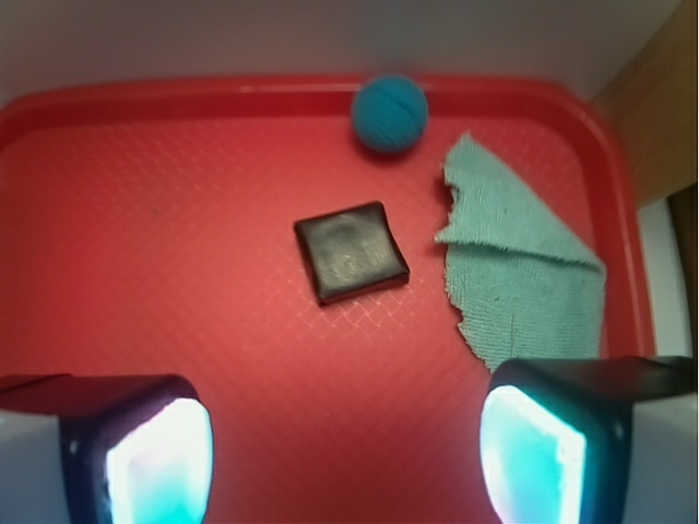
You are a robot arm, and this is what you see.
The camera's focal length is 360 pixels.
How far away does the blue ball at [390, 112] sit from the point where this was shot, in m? 0.191 m
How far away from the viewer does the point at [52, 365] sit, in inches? 7.5 in
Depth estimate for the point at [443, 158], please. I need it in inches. 8.4 in
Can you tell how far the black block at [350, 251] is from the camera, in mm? 183 mm
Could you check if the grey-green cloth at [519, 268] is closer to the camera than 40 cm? yes
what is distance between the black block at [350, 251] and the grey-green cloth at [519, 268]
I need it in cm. 9.3 cm
